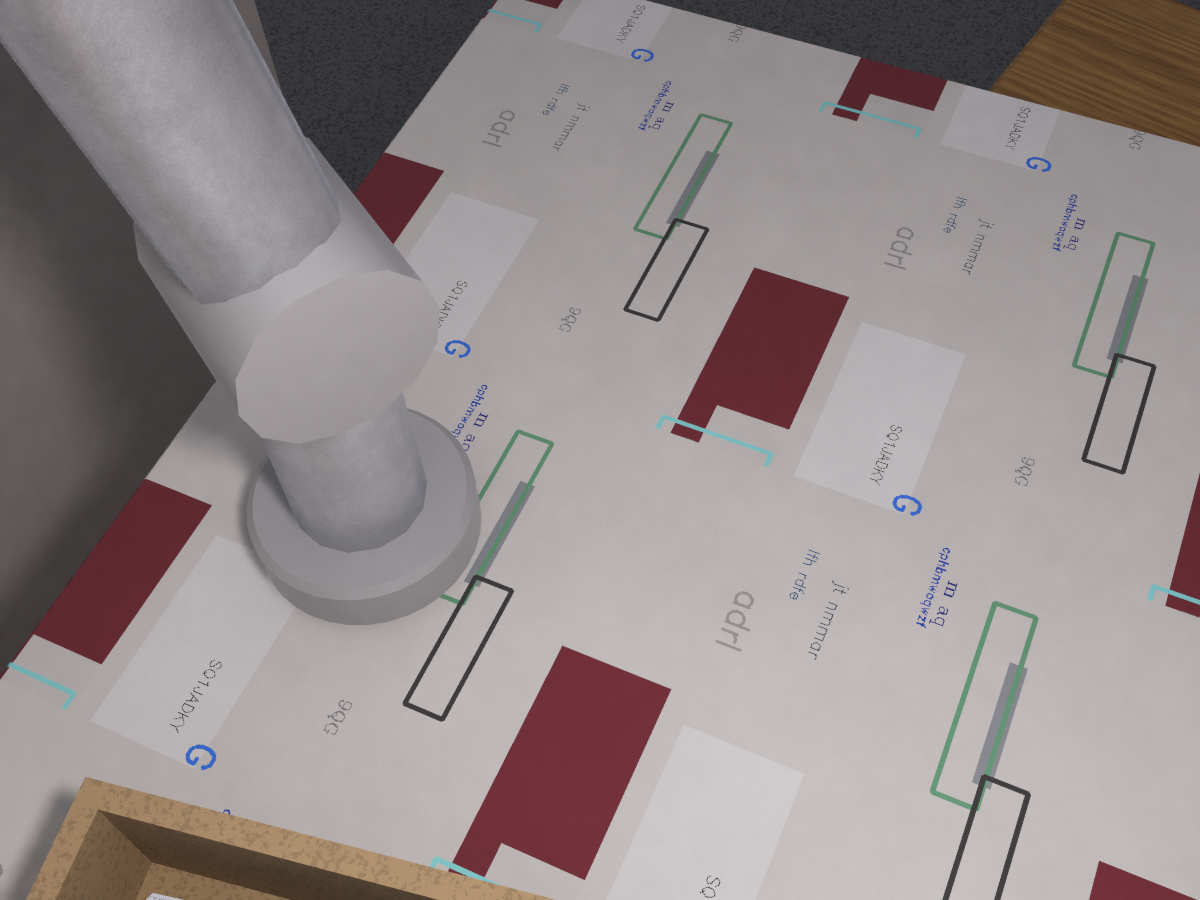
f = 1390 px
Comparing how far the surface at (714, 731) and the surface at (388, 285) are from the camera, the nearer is the surface at (388, 285).
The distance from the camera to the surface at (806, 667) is 66.9 cm.
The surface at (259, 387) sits 51.9 cm from the camera.
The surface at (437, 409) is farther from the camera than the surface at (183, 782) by 11.2 cm.
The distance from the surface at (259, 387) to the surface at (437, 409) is 24.6 cm.
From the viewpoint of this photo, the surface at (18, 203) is 95.9 cm away.
